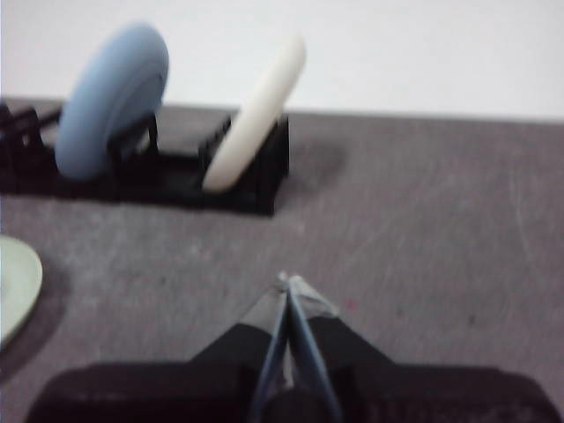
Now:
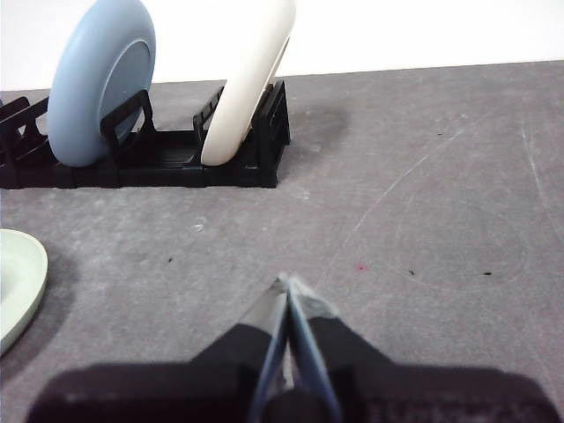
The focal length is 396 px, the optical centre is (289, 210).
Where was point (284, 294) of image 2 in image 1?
on the gripper
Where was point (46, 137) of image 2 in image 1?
[51, 149]
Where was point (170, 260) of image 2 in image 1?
[163, 281]
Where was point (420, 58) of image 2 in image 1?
[417, 106]
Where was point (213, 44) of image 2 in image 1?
[221, 74]
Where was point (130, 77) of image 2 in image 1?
[140, 101]
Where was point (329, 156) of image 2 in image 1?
[325, 192]
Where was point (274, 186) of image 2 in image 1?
[271, 216]
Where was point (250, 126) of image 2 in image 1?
[254, 159]
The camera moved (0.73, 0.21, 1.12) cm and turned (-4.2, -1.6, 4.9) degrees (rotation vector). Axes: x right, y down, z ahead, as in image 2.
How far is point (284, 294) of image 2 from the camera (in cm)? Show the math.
Same point in image 1: it moves with the camera, so can't triangulate
Depth by eye ≈ 11.3 cm
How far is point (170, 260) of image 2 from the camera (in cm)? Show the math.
Same point in image 1: (163, 281)
Lens distortion: small
With the camera's turn undone = (163, 281) rotated by (4.2, 1.6, -4.9) degrees = (182, 261)
Shift in x = 182 - 170 = 12 px
Pixels from centre = 182 - 289 = -107 px
Depth = (focal length · move right - pixels from centre · move ahead) / shift = (396 · 0.73 - (-107) · 1.12) / 12 = (289.08 - (-119.84)) / 12 = 408.92 / 12 = 34.1 cm
